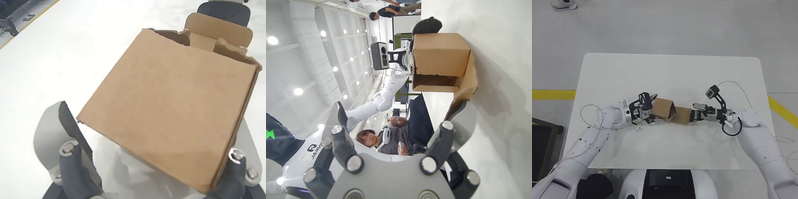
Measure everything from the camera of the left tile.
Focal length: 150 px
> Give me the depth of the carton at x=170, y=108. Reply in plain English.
Close to 9.0 centimetres.
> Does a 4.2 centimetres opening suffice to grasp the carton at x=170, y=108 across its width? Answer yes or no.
no
